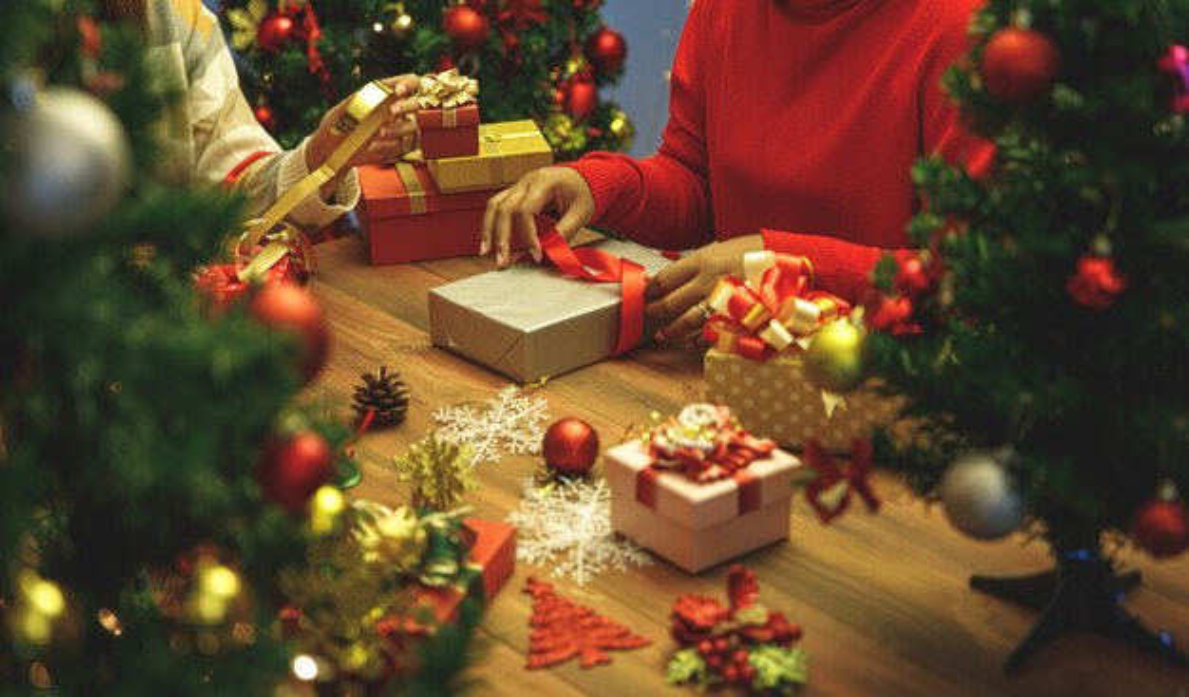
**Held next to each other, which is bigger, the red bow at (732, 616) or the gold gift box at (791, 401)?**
gold gift box

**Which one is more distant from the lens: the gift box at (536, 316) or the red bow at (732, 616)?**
gift box

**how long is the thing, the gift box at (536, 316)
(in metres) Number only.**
0.29

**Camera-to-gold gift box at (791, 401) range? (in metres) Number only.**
2.11

